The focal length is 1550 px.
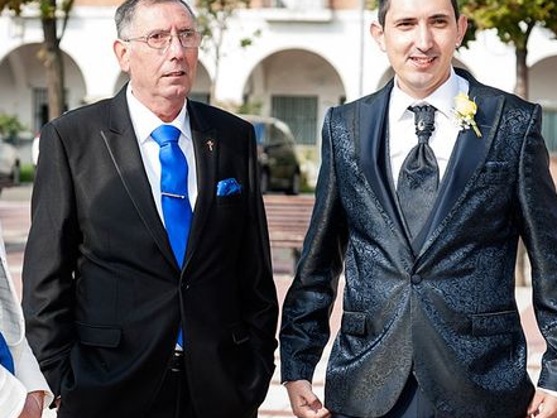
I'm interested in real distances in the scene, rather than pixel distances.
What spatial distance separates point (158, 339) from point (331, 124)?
2.54ft

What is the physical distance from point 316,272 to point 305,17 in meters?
38.8

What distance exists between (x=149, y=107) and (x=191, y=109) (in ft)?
0.44

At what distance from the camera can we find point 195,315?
171 inches

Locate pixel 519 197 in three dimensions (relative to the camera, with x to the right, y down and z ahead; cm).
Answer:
(64, -3, 411)

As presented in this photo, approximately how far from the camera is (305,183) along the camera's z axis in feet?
115

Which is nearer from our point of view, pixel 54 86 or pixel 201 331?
pixel 201 331

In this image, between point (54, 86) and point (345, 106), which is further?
point (54, 86)

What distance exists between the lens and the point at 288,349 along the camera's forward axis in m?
4.37

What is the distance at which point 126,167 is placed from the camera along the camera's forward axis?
175 inches

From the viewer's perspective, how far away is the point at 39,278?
4.39 meters

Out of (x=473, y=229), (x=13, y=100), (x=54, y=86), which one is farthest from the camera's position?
(x=13, y=100)

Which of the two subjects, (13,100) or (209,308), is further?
(13,100)

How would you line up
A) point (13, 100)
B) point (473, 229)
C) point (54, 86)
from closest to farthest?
point (473, 229) < point (54, 86) < point (13, 100)

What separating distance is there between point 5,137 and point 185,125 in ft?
119

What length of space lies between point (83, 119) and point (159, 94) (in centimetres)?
25

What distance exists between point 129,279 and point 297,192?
1092 inches

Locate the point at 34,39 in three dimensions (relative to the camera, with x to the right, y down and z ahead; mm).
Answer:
(-6925, -4809, 43912)

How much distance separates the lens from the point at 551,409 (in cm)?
407

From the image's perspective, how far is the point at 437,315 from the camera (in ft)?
13.4

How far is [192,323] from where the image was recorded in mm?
4337

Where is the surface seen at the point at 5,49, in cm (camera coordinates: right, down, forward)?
(-781, -456, 4423)

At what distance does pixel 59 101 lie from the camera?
20.0 meters
